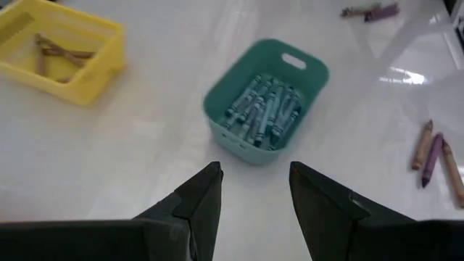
Question: Reading this photo left to right like a line of text, which comes first, the teal-grey crayon at <230, 109> or the purple crayon at <436, 148>?
Answer: the teal-grey crayon

Question: Which direction, right or left from the camera's perspective, does the purple crayon at <436, 148> travel if someone pushes it directly toward the teal-grey crayon at <230, 109>?
Answer: left

